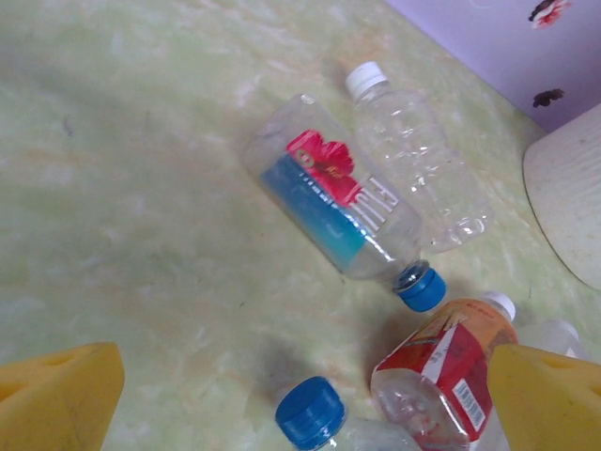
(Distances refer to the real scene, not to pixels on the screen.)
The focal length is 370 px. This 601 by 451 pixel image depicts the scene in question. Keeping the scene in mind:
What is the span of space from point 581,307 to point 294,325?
1.297 feet

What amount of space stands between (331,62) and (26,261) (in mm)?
291

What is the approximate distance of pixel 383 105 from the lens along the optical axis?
29.1 cm

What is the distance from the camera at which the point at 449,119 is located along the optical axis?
0.425 meters

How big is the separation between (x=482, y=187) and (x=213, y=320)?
1.110ft

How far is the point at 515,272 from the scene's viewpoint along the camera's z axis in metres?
0.382

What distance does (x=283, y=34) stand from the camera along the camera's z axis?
1.057 ft

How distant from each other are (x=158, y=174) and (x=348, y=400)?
0.590 feet

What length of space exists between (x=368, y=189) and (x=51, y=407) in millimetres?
193

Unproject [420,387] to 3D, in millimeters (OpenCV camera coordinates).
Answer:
(66, 90, 203)

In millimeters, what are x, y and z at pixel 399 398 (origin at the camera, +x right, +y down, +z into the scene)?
(59, 104, 219)

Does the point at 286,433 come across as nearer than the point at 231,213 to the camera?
Yes

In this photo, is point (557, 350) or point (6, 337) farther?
point (557, 350)

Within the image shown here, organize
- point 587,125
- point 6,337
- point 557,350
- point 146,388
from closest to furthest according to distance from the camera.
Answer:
1. point 6,337
2. point 146,388
3. point 557,350
4. point 587,125

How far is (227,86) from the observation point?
0.878ft

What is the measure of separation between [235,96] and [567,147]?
0.399m

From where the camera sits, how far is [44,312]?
164mm

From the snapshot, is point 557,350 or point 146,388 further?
point 557,350

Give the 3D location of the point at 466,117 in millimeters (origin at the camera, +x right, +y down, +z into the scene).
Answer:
(203, -132, 450)

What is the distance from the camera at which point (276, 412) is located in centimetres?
18.3

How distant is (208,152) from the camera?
23.9cm

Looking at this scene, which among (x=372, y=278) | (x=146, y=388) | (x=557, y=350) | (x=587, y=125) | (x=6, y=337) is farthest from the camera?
(x=587, y=125)

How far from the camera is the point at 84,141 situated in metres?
0.200
